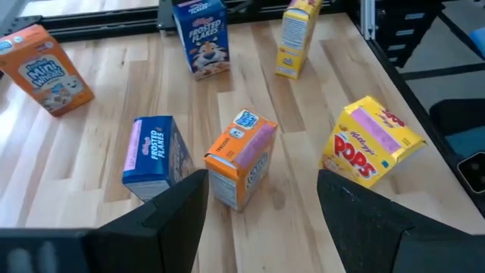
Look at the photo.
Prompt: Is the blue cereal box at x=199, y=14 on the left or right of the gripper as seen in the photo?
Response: left

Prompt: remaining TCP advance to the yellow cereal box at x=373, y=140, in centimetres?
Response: 12.9 cm

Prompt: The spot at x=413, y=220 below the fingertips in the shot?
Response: yep

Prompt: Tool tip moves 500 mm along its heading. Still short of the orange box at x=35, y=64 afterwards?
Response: nope

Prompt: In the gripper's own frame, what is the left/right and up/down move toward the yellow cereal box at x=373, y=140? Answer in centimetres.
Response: 11.6 cm right, 2.8 cm down

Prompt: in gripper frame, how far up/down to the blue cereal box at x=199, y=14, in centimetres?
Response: 10.5 cm up

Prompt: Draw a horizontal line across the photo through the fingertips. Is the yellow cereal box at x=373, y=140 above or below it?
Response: above

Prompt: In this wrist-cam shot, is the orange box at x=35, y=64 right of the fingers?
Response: nope

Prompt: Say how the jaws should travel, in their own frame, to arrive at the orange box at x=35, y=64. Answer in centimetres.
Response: 31.0 cm left, 3.7 cm up, 26.6 cm forward

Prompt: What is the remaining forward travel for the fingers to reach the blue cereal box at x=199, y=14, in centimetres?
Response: 30.8 cm

